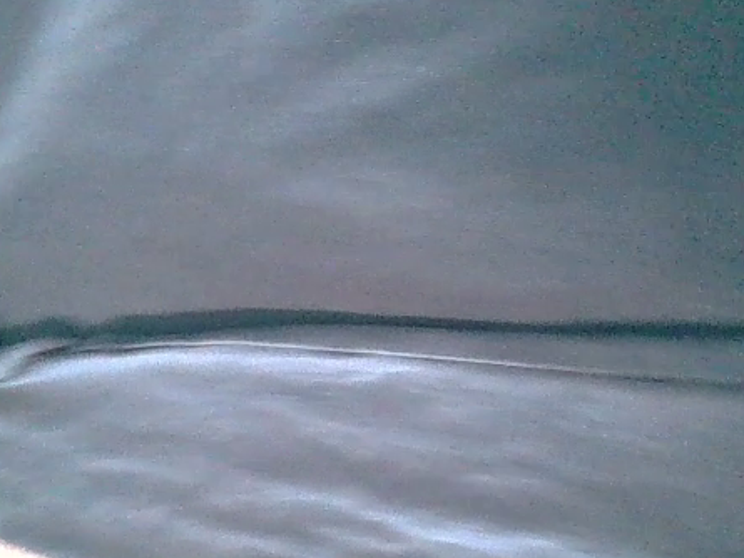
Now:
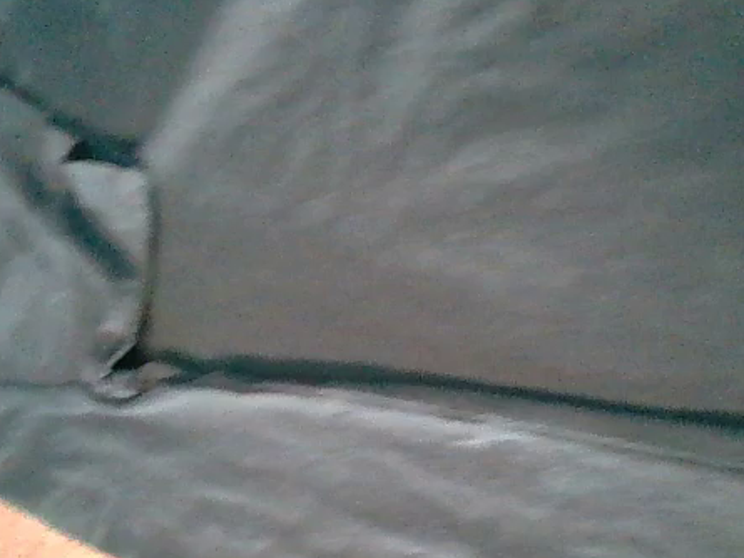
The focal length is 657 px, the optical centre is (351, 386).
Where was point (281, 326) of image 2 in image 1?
[163, 279]
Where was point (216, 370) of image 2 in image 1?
[94, 334]
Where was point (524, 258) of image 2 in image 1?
[402, 182]
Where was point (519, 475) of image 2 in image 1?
[415, 409]
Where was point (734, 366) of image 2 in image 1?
[613, 276]
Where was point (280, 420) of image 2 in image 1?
[170, 379]
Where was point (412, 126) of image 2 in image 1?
[278, 50]
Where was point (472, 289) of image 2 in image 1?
[353, 220]
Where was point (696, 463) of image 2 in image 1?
[583, 378]
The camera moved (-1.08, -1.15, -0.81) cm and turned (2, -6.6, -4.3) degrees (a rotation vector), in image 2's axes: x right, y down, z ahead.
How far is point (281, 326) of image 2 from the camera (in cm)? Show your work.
In image 1: (163, 279)
Lens distortion: small
With the camera's turn undone = (163, 279) rotated by (-2, 6.6, 4.3) degrees = (251, 294)
Parallax in y = 294 - 326 = -32 px
Pixels from centre = 294 - 386 = -92 px
Depth = (focal length * move down - pixels from centre * move ahead) / parallax = (657 * (-1.15) - (-92) * (-0.81)) / (-32) = (-755.55 - 74.52) / (-32) = -830.07 / (-32) = 25.9 cm
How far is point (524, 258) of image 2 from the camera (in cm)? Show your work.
In image 1: (402, 182)
Lens distortion: small
With the camera's turn undone = (402, 182) rotated by (-2, 6.6, 4.3) degrees = (493, 211)
Parallax in y = 211 - 258 = -47 px
Pixels from centre = 211 - 386 = -175 px
Depth = (focal length * move down - pixels from centre * move ahead) / parallax = (657 * (-1.15) - (-175) * (-0.81)) / (-47) = (-755.55 - 141.75) / (-47) = -897.3 / (-47) = 19.1 cm
